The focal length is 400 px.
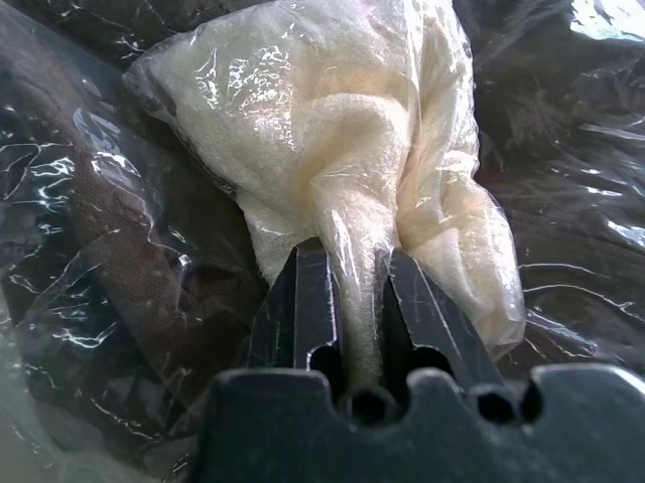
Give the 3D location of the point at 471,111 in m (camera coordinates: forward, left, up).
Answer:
(0.111, -0.043, 0.037)

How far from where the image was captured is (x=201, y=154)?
0.336 feet

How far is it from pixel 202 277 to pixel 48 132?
0.054 meters

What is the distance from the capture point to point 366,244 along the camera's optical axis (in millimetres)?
87

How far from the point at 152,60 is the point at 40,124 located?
3.3 cm

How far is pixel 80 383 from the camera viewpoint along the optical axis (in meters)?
0.085

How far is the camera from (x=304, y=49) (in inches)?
3.78

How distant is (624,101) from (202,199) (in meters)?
0.149

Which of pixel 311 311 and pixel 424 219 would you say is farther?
pixel 424 219

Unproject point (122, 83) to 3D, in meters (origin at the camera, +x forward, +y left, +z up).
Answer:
(0.116, 0.057, 0.046)

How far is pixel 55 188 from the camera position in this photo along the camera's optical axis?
0.096 metres

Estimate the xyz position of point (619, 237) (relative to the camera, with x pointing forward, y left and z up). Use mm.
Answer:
(117, -90, 1)

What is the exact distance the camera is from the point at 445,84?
0.357ft

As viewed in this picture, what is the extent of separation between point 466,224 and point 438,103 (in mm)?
36

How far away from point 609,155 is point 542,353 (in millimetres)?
78

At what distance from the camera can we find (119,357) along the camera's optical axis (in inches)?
3.44

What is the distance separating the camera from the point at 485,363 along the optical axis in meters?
0.063

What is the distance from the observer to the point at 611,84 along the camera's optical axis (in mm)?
141

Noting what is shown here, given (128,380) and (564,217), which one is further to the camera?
(564,217)

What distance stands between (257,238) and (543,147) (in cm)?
10.4
